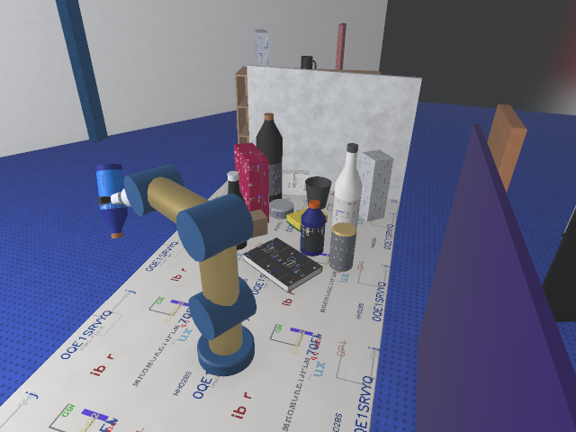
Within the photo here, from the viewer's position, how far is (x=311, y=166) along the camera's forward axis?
1.74 meters

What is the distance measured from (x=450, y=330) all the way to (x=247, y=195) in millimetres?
703

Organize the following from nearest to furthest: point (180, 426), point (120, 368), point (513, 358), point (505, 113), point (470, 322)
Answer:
point (513, 358) → point (180, 426) → point (120, 368) → point (470, 322) → point (505, 113)

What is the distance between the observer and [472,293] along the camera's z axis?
2.988ft

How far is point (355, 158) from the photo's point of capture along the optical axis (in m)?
1.09

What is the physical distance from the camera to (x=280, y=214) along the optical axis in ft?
4.30

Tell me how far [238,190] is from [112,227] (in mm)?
349

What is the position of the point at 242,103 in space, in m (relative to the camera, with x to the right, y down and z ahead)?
(-0.268, -0.662, 2.367)

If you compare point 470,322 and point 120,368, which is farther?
point 470,322

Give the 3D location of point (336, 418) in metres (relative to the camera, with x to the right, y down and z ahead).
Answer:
(0.087, 0.366, 0.725)

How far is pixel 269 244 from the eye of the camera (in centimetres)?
116.1

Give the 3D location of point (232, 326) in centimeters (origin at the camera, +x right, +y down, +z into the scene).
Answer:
(-10.4, 20.8, 75.5)

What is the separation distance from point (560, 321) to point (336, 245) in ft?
4.76

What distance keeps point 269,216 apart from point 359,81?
24.86 inches

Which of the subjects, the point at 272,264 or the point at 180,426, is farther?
the point at 272,264

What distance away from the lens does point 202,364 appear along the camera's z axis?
800 mm

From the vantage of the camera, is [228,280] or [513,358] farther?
[228,280]

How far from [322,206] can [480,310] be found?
0.66 metres

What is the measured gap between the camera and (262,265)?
3.532ft

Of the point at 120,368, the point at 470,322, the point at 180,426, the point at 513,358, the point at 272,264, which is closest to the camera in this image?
the point at 513,358

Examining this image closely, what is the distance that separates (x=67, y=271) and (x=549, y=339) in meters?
2.21

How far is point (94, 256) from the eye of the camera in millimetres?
2230

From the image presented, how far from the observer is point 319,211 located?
110.4 cm
